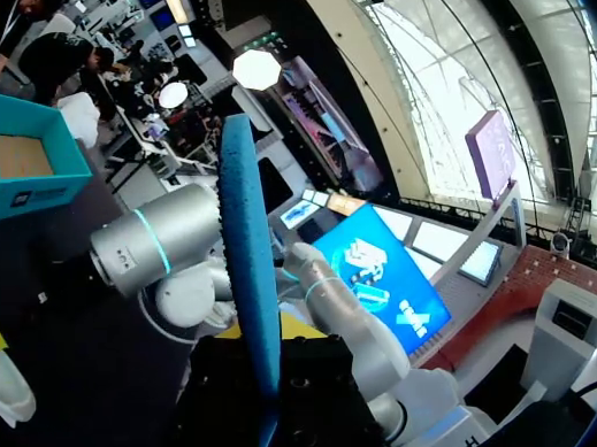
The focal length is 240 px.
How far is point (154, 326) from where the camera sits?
0.610m

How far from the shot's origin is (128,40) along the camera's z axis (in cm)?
277.9

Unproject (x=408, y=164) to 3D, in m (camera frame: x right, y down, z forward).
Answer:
(2.771, -1.430, 5.500)

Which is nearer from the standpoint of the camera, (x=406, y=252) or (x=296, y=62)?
(x=406, y=252)

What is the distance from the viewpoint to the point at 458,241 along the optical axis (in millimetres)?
2809

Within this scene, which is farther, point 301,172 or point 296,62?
point 301,172

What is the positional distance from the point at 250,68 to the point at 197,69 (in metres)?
2.178

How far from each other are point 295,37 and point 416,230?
5.271 metres

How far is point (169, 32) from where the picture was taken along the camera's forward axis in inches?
179.29

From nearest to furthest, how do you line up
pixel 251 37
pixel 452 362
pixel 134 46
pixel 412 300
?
1. pixel 412 300
2. pixel 452 362
3. pixel 134 46
4. pixel 251 37

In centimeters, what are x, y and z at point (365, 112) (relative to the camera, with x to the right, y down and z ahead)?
(170.2, -273.5, 543.0)

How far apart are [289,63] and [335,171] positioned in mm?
3216

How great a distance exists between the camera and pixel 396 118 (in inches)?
193.70

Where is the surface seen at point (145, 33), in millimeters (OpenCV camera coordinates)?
(-3591, -4678, 3663)

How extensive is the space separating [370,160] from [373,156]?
0.452 feet

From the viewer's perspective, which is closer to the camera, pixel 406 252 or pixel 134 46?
pixel 406 252

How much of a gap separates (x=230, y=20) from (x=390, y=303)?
7193 mm

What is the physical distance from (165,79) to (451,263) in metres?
4.441

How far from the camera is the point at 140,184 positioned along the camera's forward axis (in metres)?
2.121

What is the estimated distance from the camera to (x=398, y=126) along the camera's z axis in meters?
5.019

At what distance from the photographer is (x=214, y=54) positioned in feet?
17.119

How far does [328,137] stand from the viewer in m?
6.214

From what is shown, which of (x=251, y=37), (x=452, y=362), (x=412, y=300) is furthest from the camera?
(x=251, y=37)
